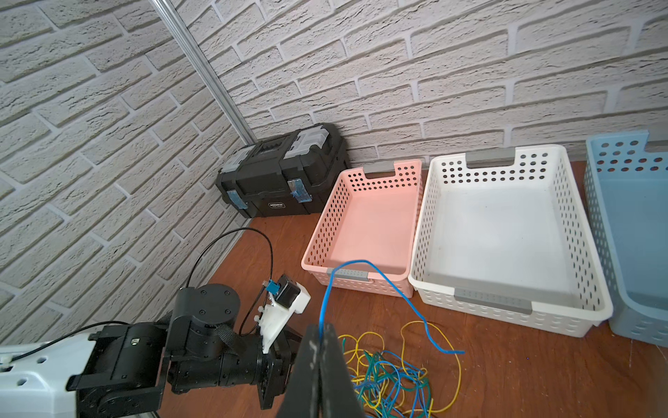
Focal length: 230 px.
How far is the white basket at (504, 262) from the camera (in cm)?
37.9
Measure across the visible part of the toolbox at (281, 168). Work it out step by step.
True span ≈ 24.4 cm
Opposite edges: (272, 137), (295, 214)
Span in the image = sqrt((295 - 272)^2 + (214 - 137)^2) = 80 px
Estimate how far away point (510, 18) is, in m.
0.398
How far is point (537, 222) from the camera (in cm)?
41.0
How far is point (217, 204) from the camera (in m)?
0.807
